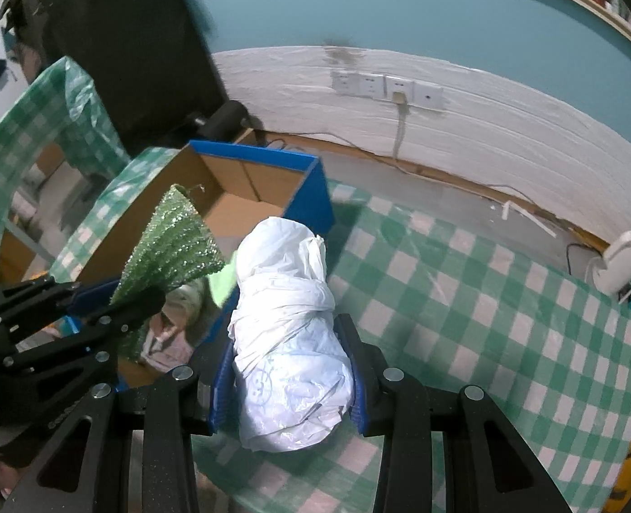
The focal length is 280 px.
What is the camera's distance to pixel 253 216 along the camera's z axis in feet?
1.323

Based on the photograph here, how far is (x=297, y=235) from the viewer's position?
0.116m

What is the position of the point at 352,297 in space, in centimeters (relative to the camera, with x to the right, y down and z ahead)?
(4.1, 4.5, 30.5)

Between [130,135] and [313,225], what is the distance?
0.773 meters

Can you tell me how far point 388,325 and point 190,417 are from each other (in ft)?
0.852

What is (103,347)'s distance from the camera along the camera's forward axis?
10.0cm

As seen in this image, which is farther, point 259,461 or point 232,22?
point 232,22

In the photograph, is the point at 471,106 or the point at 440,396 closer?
the point at 440,396

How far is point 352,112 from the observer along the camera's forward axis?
0.816 meters

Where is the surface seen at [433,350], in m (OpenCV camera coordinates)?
(0.131, 0.102, 0.275)

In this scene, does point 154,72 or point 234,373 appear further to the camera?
point 154,72

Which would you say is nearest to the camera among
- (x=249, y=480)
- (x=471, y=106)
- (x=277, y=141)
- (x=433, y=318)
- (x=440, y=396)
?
(x=440, y=396)

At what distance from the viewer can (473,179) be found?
2.574 ft

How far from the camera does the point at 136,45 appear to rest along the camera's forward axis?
0.538 metres

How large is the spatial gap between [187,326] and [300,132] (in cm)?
93.2

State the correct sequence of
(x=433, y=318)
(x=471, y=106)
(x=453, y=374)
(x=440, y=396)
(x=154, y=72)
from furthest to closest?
(x=154, y=72), (x=471, y=106), (x=433, y=318), (x=453, y=374), (x=440, y=396)

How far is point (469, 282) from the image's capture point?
0.300 meters

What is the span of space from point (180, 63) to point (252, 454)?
3.541ft

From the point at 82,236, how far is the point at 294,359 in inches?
24.70

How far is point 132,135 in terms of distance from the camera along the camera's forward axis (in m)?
0.692

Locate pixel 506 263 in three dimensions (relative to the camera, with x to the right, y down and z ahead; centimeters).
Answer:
(24.2, 1.0, 29.3)

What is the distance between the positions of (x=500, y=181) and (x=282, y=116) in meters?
0.811

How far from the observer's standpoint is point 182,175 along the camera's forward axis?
370mm
